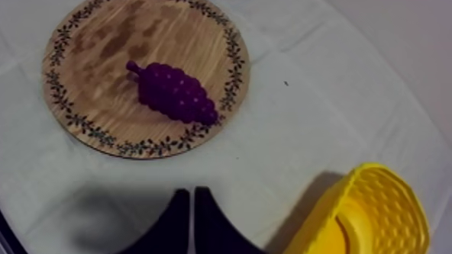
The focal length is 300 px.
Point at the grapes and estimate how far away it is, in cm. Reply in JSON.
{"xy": [174, 92], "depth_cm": 34.7}
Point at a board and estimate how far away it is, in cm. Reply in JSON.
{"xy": [92, 53], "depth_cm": 39.8}
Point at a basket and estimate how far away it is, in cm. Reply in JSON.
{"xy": [389, 207], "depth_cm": 34.7}
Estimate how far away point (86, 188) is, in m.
0.336
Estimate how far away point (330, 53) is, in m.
0.481
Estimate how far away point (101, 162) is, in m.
0.350
